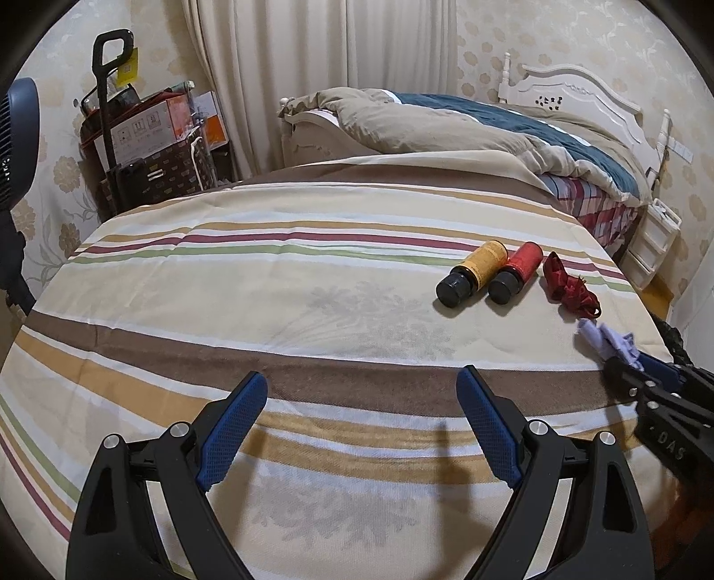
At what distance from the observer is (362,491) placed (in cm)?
10.1

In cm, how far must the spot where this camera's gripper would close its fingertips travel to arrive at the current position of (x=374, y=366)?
2.0

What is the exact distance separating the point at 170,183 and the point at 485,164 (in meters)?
1.01

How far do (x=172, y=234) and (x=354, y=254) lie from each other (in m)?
0.22

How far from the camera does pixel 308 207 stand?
274 millimetres

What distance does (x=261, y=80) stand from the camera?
125.4 centimetres

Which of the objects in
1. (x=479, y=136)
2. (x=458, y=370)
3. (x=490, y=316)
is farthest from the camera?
(x=479, y=136)

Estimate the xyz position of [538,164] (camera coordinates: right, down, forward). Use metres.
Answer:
(0.358, -0.269, 0.409)

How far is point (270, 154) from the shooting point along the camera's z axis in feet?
5.42

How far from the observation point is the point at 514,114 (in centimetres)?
121.7

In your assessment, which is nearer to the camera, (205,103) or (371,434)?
(371,434)

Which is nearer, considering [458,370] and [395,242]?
[458,370]

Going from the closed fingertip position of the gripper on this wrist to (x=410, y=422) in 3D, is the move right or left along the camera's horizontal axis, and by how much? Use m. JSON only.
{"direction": "right", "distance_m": 0.026}

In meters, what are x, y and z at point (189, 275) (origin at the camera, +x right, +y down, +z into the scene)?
(-0.147, -0.021, 0.205)

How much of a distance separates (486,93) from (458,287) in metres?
2.81

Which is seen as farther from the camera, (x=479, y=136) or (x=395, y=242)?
(x=479, y=136)

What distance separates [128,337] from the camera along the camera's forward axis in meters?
0.16

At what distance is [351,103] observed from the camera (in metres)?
0.66

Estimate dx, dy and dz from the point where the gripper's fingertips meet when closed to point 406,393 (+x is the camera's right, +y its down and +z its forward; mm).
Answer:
(25, 14, 6)

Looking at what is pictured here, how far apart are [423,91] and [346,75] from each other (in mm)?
755

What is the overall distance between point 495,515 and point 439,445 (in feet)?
0.16

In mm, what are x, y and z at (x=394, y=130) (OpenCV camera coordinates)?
(73, -346, 481)

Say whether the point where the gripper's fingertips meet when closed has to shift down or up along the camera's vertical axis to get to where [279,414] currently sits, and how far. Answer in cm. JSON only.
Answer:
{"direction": "down", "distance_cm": 2.4}

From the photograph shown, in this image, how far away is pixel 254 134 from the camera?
1502 mm

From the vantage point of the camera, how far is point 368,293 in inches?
7.37

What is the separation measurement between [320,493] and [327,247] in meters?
0.18

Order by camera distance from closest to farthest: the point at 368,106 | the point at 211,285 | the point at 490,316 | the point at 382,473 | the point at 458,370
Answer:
1. the point at 382,473
2. the point at 458,370
3. the point at 490,316
4. the point at 211,285
5. the point at 368,106
